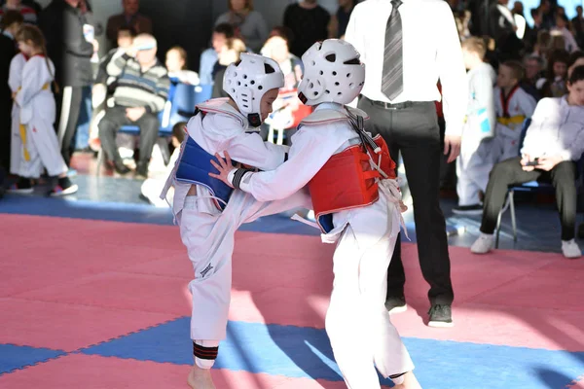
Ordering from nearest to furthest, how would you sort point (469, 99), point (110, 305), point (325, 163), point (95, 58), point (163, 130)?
1. point (325, 163)
2. point (110, 305)
3. point (469, 99)
4. point (163, 130)
5. point (95, 58)

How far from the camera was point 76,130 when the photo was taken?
2484 cm

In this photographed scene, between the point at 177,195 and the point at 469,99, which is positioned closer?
the point at 177,195

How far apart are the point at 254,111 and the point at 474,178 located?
32.2ft

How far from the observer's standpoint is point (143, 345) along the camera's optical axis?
8.84 m

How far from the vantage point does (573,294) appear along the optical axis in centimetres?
1103

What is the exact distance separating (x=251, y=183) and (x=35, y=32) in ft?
38.2

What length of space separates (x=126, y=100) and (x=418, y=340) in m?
12.5

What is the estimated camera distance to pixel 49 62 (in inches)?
721

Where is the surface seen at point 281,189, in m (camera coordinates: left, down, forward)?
(0.04, -0.02, 6.91)

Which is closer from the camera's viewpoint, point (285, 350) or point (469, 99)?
point (285, 350)

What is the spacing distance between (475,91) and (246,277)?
17.9 feet

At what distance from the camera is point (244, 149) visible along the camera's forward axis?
716cm

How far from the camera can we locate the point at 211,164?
24.0 ft

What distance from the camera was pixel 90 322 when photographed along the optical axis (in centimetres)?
967

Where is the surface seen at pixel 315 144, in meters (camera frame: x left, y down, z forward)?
(-0.10, -0.20, 6.85)

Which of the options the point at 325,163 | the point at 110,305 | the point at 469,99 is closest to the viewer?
the point at 325,163

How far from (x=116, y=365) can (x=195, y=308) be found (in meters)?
1.02

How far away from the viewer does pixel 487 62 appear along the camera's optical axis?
58.2ft

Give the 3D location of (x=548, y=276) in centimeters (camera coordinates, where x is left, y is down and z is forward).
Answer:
(-179, 57, 1198)

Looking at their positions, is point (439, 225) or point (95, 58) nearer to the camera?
point (439, 225)

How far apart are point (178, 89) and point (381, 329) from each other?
13665 mm

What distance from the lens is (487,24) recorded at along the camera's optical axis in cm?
2245
